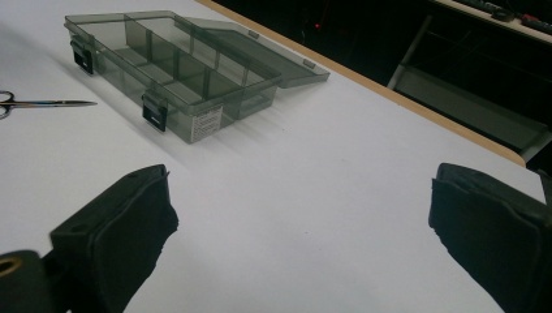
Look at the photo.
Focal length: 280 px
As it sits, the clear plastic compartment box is 41 mm tall.
